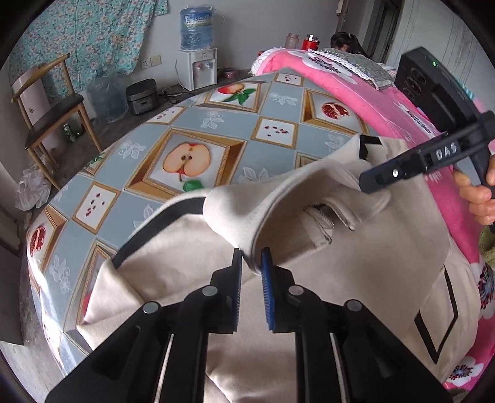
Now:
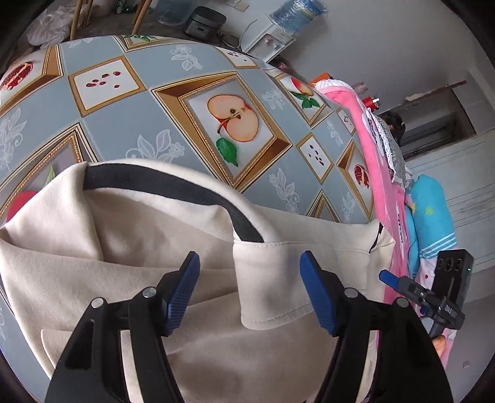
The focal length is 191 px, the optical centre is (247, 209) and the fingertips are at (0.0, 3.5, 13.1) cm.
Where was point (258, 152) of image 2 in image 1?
[219, 169]
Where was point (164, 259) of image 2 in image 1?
[183, 284]
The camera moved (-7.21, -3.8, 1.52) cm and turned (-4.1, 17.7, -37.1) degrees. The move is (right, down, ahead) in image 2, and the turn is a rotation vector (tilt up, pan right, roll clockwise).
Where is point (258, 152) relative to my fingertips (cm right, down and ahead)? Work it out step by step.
Match in image 1: (219, 169)
Lens distortion: small
Corrected for the turn = (219, 169) rotated by (4.1, -17.7, 37.1) degrees = (196, 123)
Shift in x = 196 - 258 = -62 px
Pixels from centre = 196 - 247 = -51 px
Depth = (focal length * move right - pixels from centre * move ahead) / shift = (191 * (-7.21) - (-51) * 1.52) / (-62) = (-1377.11 - (-77.52)) / (-62) = -1299.59 / (-62) = 21.0 cm
Right of the camera ~ 1.3 cm
Down from the camera ~ -6.5 cm
From the fingertips = (right, down, depth) - fingertips = (1.3, -6.5, 21.0) - (0.0, 3.5, 13.1) = (1.3, -10.0, 7.9) cm
If I closed now, would that point be between the fingertips? no
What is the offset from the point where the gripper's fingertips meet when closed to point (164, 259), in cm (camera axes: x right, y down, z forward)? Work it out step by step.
Match in image 1: (183, 284)
Lens distortion: too large to triangulate
Depth ~ 11.3 cm
Right of the camera ~ -5.4 cm
Down from the camera ~ 3.3 cm
From the fingertips = (right, down, depth) - fingertips = (-5.4, 3.3, 11.3) - (0.0, 3.5, 13.1) = (-5.4, -0.2, -1.8) cm
If I closed now, would that point be between the fingertips? no
